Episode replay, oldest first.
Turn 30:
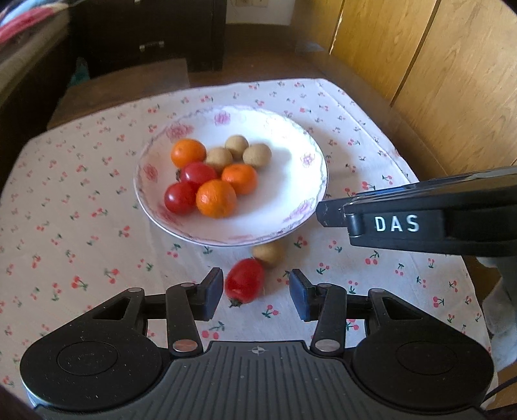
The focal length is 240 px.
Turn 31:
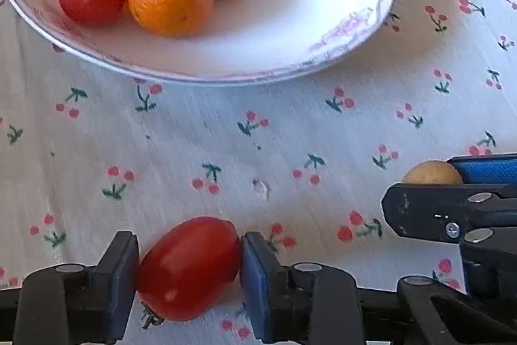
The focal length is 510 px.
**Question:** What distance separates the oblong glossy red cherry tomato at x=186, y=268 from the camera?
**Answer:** I'd estimate 0.143m.

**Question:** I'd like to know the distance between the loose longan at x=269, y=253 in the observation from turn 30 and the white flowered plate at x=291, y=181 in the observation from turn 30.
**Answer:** It's about 0.089m.

